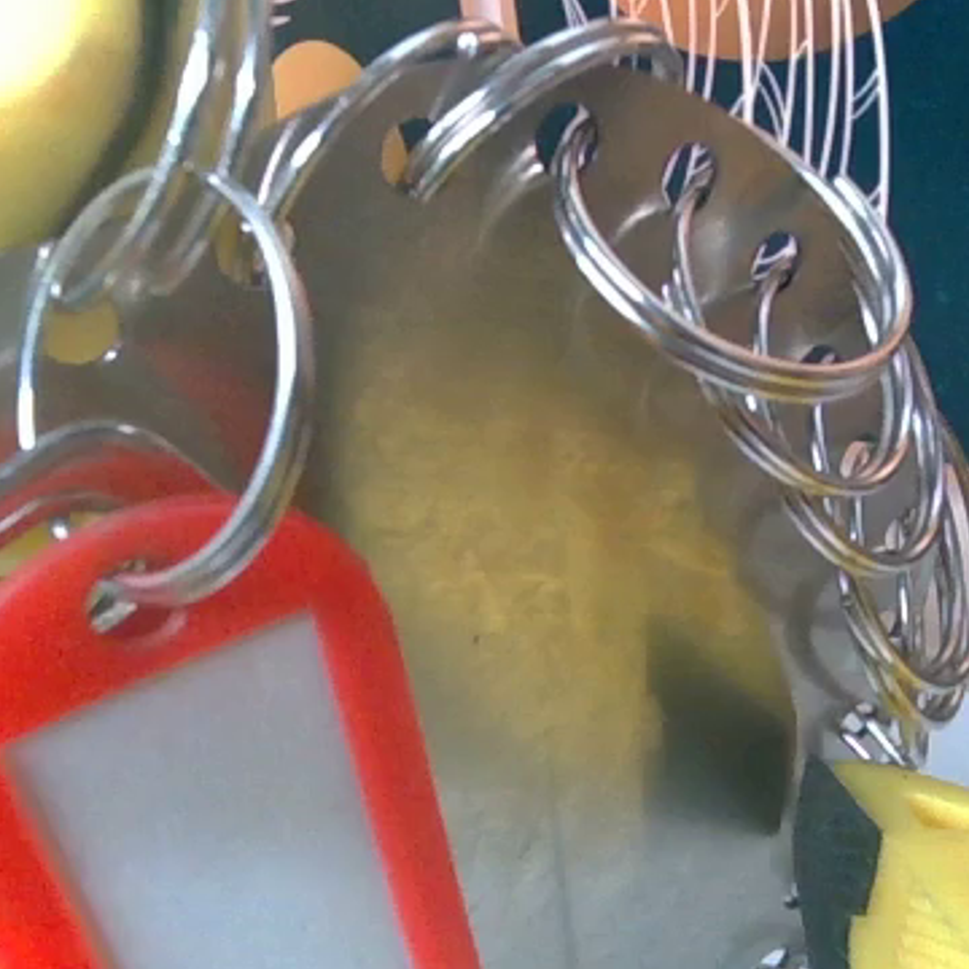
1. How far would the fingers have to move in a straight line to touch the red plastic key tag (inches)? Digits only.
2.0
